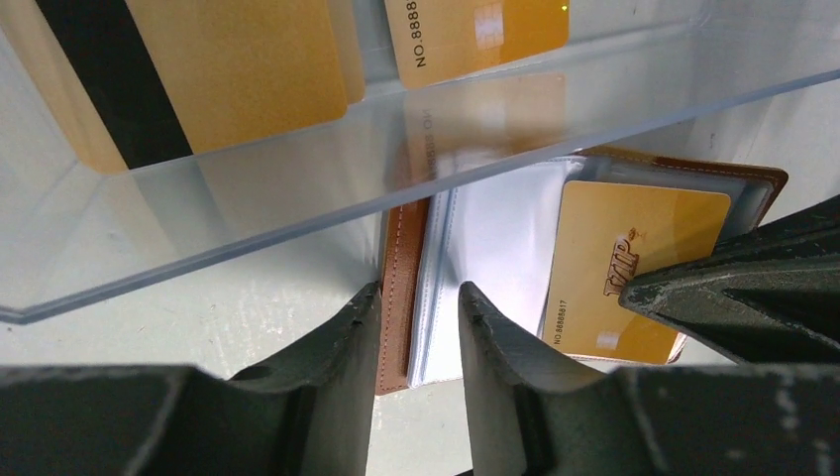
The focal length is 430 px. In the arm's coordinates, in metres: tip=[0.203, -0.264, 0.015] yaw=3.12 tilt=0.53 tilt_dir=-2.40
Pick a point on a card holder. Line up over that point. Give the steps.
Card holder: pixel (401, 297)
Going straight down, the gripper lands at: (415, 288)
Gap right in the picture ~ -0.005 m
Gap up in the picture ~ -0.004 m
Picture right, in the arm's axes = (cos(yaw), sin(yaw)) = (cos(3.12), sin(3.12)) = (-1.000, 0.022)
Picture up, in the arm's axes = (-sin(yaw), cos(yaw)) = (-0.022, -1.000)
Move = gap right * picture right + gap up * picture up = -0.005 * (-1.000, 0.022) + (-0.004) * (-0.022, -1.000) = (0.005, 0.004) m
Target = tip + move = (0.203, -0.264) + (0.005, 0.004) = (0.208, -0.260) m
Distance to move = sqrt(0.005**2 + 0.004**2) = 0.006 m
Lined up before the move (within 0.02 m)? 0.006 < 0.02, so yes
